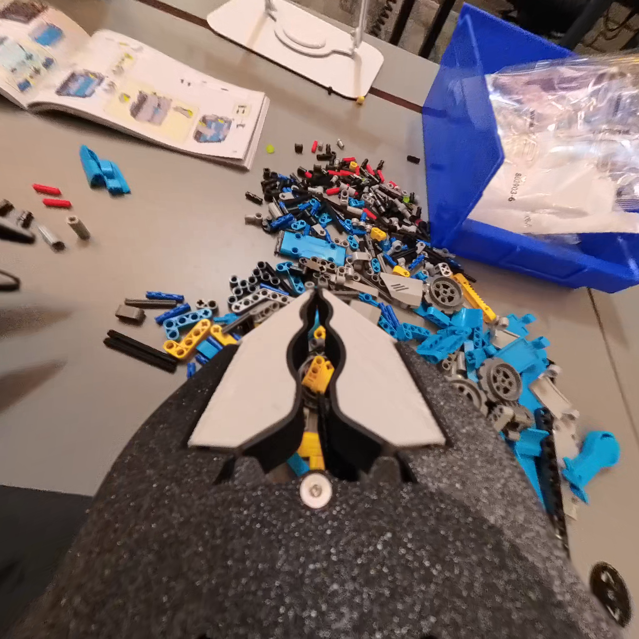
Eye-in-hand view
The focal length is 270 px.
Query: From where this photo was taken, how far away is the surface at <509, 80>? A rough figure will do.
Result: Around 29 cm.
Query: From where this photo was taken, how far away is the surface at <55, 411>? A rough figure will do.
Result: Around 15 cm.
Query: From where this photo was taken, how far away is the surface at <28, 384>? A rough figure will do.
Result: Around 16 cm.
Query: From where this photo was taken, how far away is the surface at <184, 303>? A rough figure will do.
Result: Around 20 cm.
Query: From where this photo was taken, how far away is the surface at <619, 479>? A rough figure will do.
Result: Around 23 cm.
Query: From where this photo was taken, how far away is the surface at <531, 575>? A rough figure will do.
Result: Around 4 cm.
